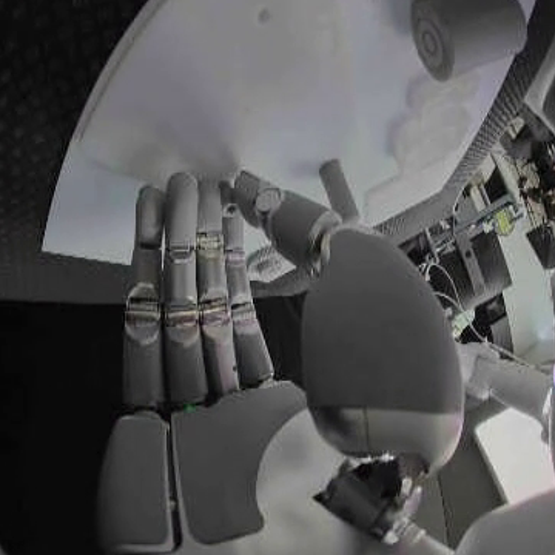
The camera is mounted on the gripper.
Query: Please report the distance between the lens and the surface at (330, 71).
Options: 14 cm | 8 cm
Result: 8 cm
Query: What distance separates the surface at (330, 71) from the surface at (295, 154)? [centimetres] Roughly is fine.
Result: 5 cm
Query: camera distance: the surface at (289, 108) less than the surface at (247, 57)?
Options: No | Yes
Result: No
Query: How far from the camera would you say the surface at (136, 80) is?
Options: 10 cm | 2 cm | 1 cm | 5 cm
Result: 5 cm
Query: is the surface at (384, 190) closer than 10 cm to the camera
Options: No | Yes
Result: No
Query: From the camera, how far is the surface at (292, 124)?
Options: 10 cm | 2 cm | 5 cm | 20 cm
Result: 10 cm
